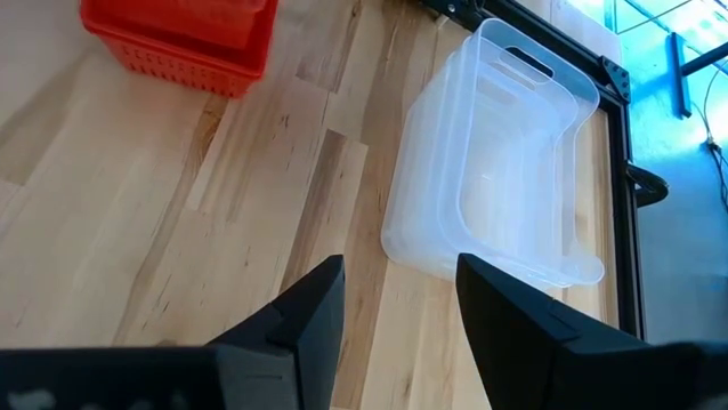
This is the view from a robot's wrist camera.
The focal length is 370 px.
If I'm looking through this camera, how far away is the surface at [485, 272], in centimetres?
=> Close to 9.2 centimetres.
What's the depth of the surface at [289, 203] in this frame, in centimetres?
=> Its depth is about 30.7 centimetres.
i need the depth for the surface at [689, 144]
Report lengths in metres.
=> 2.527 metres.
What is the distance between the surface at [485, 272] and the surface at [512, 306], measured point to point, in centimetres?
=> The distance is about 1.9 centimetres.
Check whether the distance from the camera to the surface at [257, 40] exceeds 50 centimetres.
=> No.
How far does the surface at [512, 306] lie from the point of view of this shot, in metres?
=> Looks like 0.073 metres.
